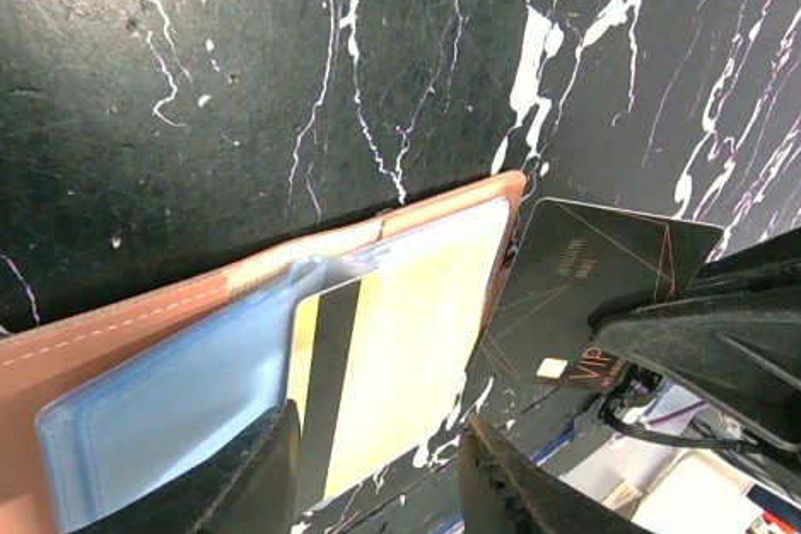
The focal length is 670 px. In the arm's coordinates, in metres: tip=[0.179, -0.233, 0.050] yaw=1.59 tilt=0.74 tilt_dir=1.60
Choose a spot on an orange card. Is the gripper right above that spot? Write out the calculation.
Orange card: at (405, 331)
Spot straight below the gripper: (310, 359)
Error right in the image ≈ 0.032 m
Error up in the image ≈ -0.015 m, after correcting for the viewing angle (in raw pixels, the point is above the landing spot)
Image right, in the arm's axes = (cos(yaw), sin(yaw)) = (cos(1.59), sin(1.59)) = (-0.019, 1.000)
Image up, in the arm's axes = (-sin(yaw), cos(yaw)) = (-1.000, -0.019)
Move = error right × image right + error up × image up = 0.032 × (-0.019, 1.000) + (-0.015) × (-1.000, -0.019) = (0.014, 0.032) m
Target = tip + move = (0.179, -0.233) + (0.014, 0.032) = (0.193, -0.201) m
Length of the move = √(0.014² + 0.032²) = 0.035 m
Lined up (within 0.02 m)? 0.035 ≥ 0.02, so no
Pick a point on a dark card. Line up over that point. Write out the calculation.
Dark card: at (602, 272)
Spot straight below the gripper: (310, 359)
Error right in the image ≈ 0.092 m
Error up in the image ≈ -0.016 m, after correcting for the viewing angle (in raw pixels, the point is above the landing spot)
Image right, in the arm's axes = (cos(yaw), sin(yaw)) = (cos(1.59), sin(1.59)) = (-0.019, 1.000)
Image up, in the arm's axes = (-sin(yaw), cos(yaw)) = (-1.000, -0.019)
Move = error right × image right + error up × image up = 0.092 × (-0.019, 1.000) + (-0.016) × (-1.000, -0.019) = (0.014, 0.092) m
Target = tip + move = (0.179, -0.233) + (0.014, 0.092) = (0.193, -0.141) m
Length of the move = √(0.014² + 0.092²) = 0.093 m
Lined up before moving (within 0.02 m)? 0.093 ≥ 0.02, so no
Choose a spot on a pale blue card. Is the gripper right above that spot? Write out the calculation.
Pale blue card: at (166, 417)
Spot straight below the gripper: (310, 359)
Error right in the image ≈ -0.037 m
Error up in the image ≈ 0.014 m, after correcting for the viewing angle (in raw pixels, the point is below the landing spot)
Image right, in the arm's axes = (cos(yaw), sin(yaw)) = (cos(1.59), sin(1.59)) = (-0.019, 1.000)
Image up, in the arm's axes = (-sin(yaw), cos(yaw)) = (-1.000, -0.019)
Move = error right × image right + error up × image up = -0.037 × (-0.019, 1.000) + 0.014 × (-1.000, -0.019) = (-0.013, -0.037) m
Target = tip + move = (0.179, -0.233) + (-0.013, -0.037) = (0.166, -0.270) m
Length of the move = √((-0.013)² + (-0.037)²) = 0.039 m
Lined up (within 0.02 m)? 0.039 ≥ 0.02, so no
